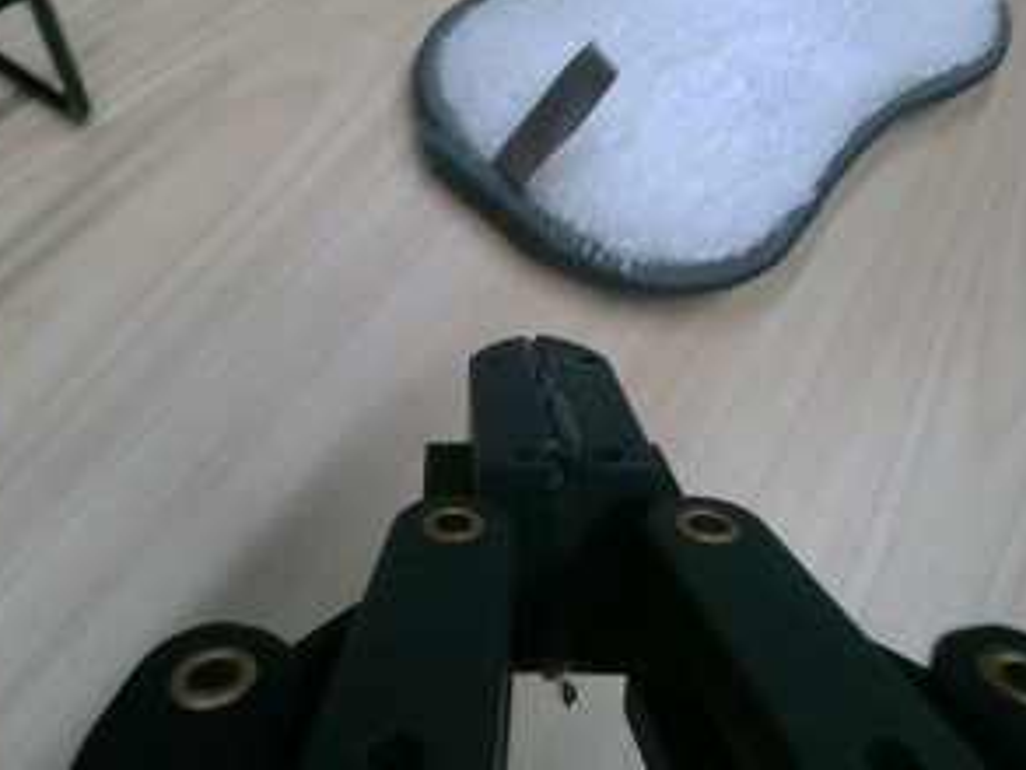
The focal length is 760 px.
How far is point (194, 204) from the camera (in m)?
0.16
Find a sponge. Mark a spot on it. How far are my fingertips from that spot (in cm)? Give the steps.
Where the fingertips would meet: pixel (530, 400), depth ≈ 11.4 cm
Sponge: pixel (772, 40), depth ≈ 18.2 cm
Ahead = object depth - fingertip depth = 18.2 - 11.4 = 6.8 cm
Right of the fingertips ≈ 6.4 cm
Down from the fingertips ≈ -8.2 cm
Total distance = √(ahead² + right² + down²) = √(6.8² + 6.4² + (-8.2)²) = 12.4 cm
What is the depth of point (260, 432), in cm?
14.2
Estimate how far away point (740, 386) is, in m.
0.16
